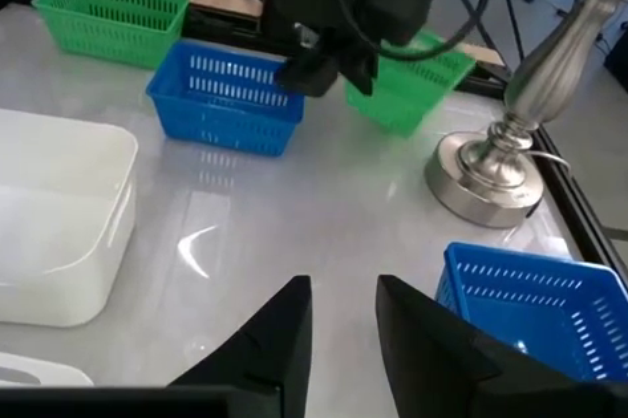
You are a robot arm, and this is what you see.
If the white basket at x=13, y=193 must end up exactly halfway across the photo, which way does it travel, right or left?
A) right
B) left
-> A) right
If you were moving the blue basket at x=550, y=305 instead, would you move it left or right, as the camera sees it, to put it dead centre?
A) right
B) left
-> B) left
